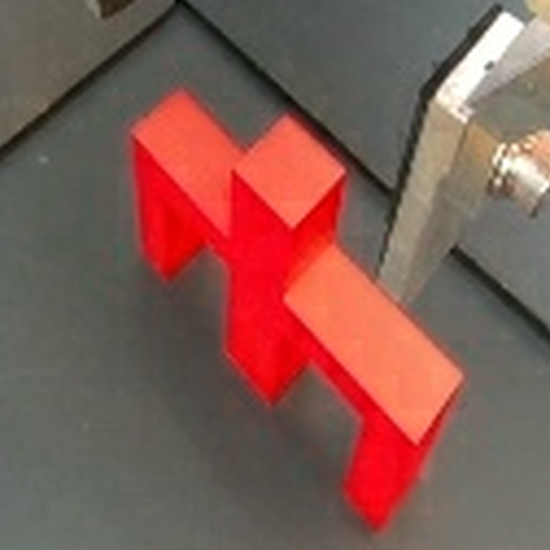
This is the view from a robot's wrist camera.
what depth is the spot at (325, 299) at
Measure in meters. Return JSON.
Answer:
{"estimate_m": 0.266}
what is distance of the spot at (294, 403) to the camera
Measure in meters. Return JSON.
Answer:
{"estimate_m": 0.322}
What's the depth to the spot at (154, 377)? Measure in meters. Return JSON.
Answer:
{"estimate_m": 0.321}
Say which is nearer to the lens: the spot at (508, 368) or the spot at (124, 547). Return JSON.
Answer:
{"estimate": "spot at (124, 547)"}
what is distance of the spot at (329, 429) to the camera
Measure in meters. Return JSON.
Answer:
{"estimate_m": 0.318}
